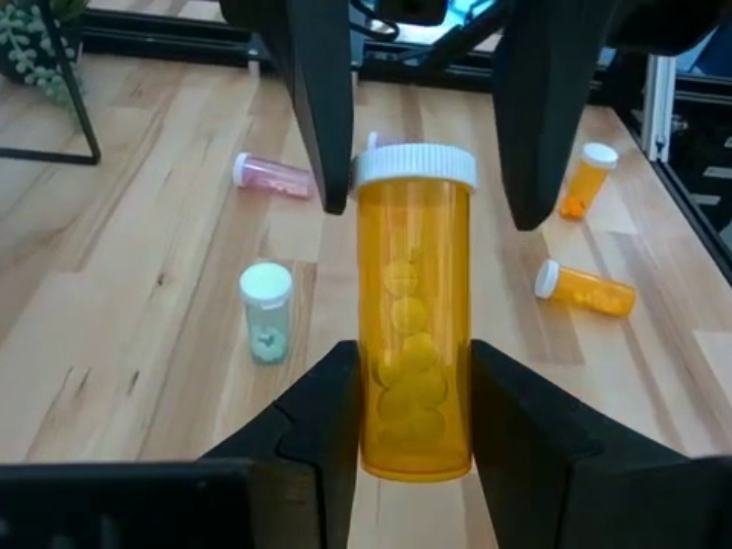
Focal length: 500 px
**What's nearer the camera in this picture, the orange medicine bottle at (414, 305) or pixel (99, 342)?**
orange medicine bottle at (414, 305)

**At what distance from the camera does pixel (386, 494) appear, in cm? Leave out the unit.**
24.6

**How far back is pixel (590, 211) relative to pixel (28, 420), as seen by the camera, in cm? Leave out the unit.**
18.0

**What's the z-distance of pixel (505, 304) from the camera, in cm? Leave out the unit.**
34.5

**Based on this photo, what's the distance between the orange medicine bottle at (414, 305) and pixel (629, 188), in cm? Leave out the unit.**
45.0

